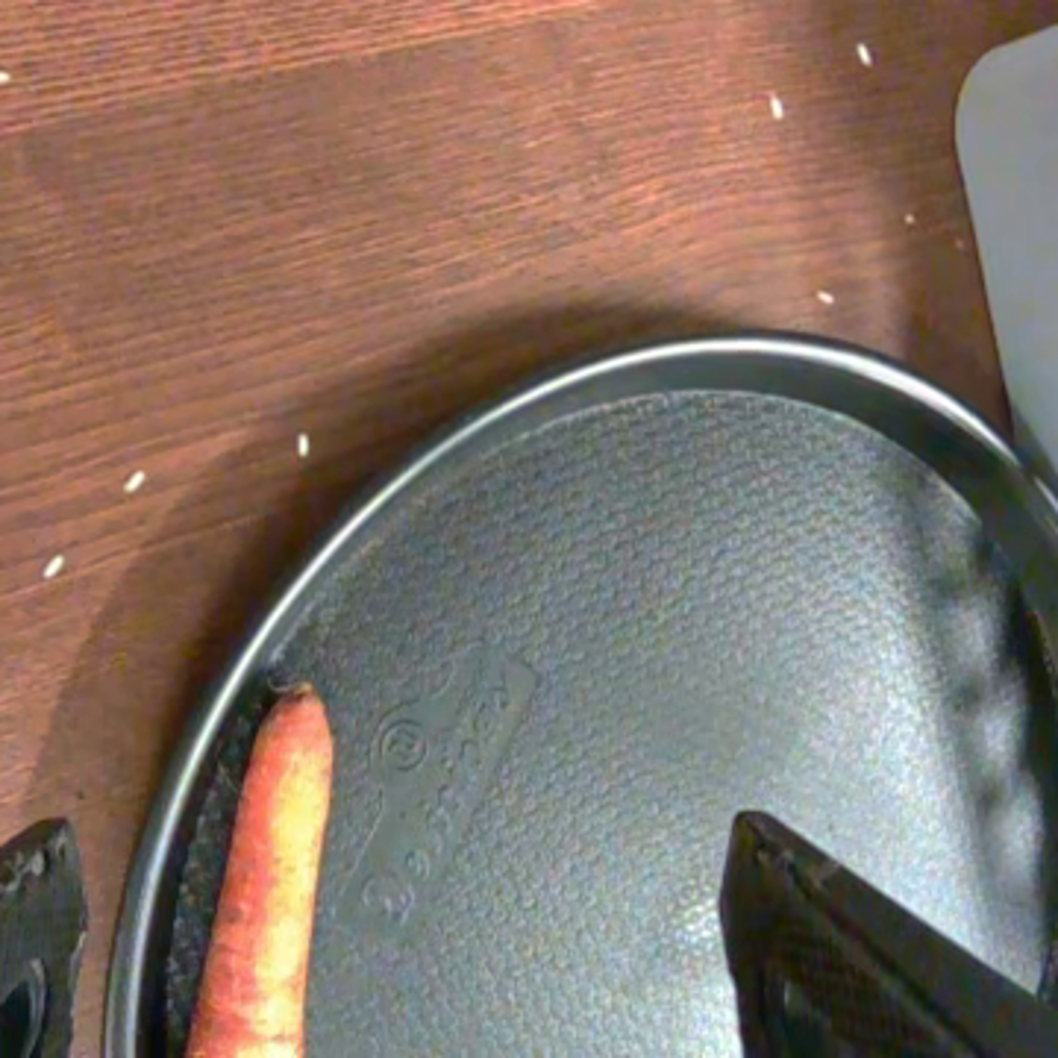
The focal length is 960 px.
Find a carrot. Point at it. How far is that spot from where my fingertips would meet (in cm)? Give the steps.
Where the fingertips would meet: at (400, 868), depth ≈ 9.5 cm
Carrot: at (268, 883), depth ≈ 22.6 cm
Ahead = object depth − fingertip depth = 22.6 − 9.5 = 13.1 cm
Right of the fingertips ≈ -3.2 cm
Down from the fingertips ≈ 5.0 cm
Straight-line distance = √(ahead² + right² + down²) = √(13.1² + (-3.2)² + 5.0²) = 14.4 cm
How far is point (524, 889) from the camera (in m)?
0.28
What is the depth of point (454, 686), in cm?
26.5
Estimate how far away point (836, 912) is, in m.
0.07
